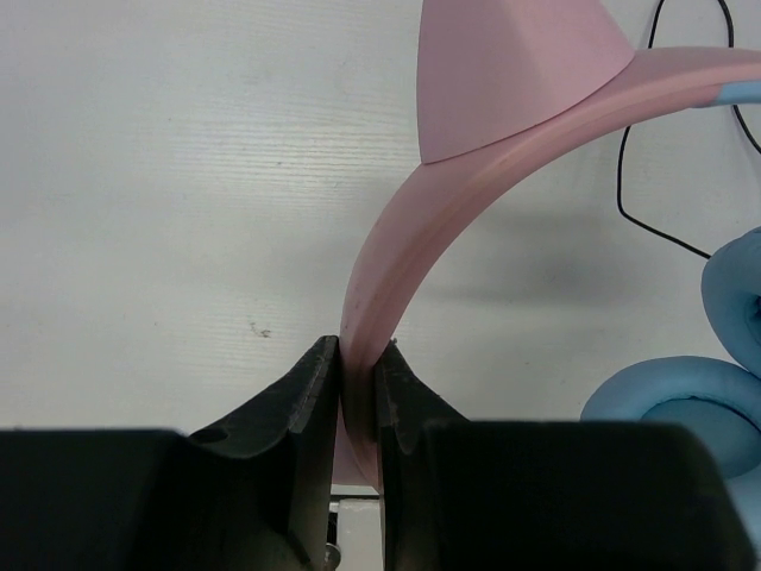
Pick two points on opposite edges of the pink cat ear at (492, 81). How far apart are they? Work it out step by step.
Actual span ≈ 3.9 cm
Edge pixels: (417, 81), (608, 81)
Span in the image = 608 - 417 = 191 px
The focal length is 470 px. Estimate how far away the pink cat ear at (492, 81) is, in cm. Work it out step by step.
Depth = focal length · actual span / span in the image = 470 · 3.9 / 191 = 9.6 cm
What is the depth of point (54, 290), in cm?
35.3
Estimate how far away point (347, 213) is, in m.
0.355
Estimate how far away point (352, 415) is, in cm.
12.3
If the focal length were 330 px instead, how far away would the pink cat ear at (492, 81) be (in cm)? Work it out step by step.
Depth = focal length · actual span / span in the image = 330 · 3.9 / 191 = 6.7 cm
